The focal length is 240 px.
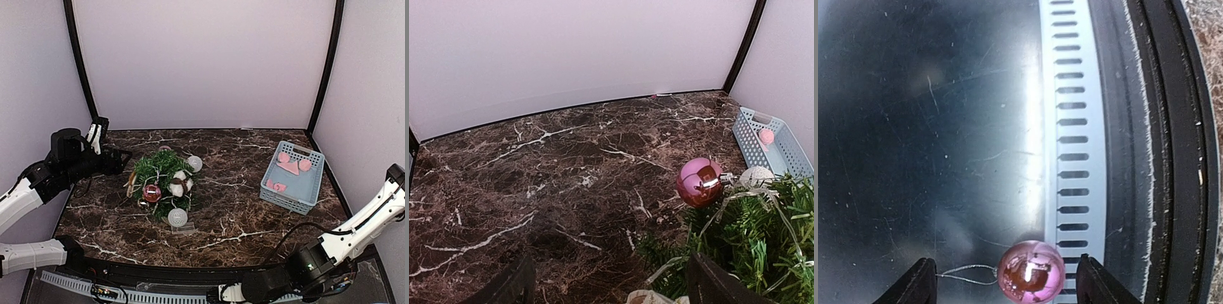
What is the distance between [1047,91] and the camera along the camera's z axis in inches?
6.17

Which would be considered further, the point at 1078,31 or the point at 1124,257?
the point at 1078,31

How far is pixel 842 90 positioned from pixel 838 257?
0.510ft

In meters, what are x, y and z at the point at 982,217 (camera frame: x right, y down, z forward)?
(-0.024, 0.042, 0.152)

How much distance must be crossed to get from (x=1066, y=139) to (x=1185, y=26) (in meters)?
0.141

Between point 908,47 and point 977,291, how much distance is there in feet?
0.640

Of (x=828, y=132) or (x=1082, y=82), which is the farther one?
(x=828, y=132)

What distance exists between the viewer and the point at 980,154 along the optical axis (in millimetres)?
157

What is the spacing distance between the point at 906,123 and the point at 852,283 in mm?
151

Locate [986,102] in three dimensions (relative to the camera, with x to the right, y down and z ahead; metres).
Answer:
(-0.023, -0.034, 0.161)

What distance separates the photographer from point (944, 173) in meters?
0.159

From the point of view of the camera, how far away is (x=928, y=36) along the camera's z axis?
0.174 m

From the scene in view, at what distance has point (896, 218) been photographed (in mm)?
159

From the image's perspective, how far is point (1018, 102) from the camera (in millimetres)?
158

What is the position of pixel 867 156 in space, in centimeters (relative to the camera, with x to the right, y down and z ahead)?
(-12.2, 0.4, 16.9)

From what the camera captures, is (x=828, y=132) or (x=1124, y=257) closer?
(x=1124, y=257)

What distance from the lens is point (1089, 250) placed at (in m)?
0.141

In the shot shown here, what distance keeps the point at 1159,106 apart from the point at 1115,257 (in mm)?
102

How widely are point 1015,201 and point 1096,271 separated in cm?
7.8

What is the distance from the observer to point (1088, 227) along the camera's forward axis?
5.62 inches

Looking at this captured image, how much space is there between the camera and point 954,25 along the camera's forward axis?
173 mm
